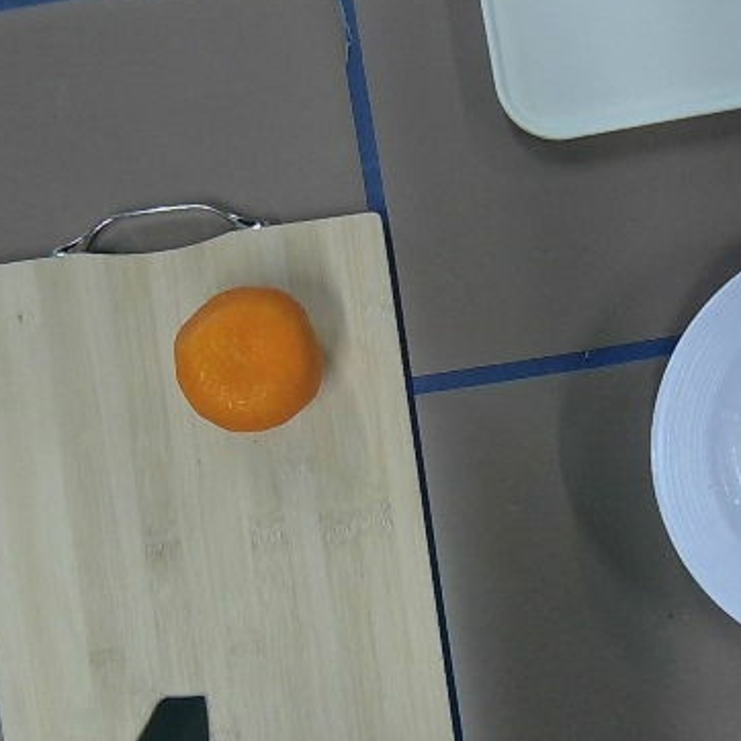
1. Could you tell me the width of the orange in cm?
The orange measures 7.0 cm across.
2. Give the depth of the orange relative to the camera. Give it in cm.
The orange has a depth from the camera of 44.7 cm.
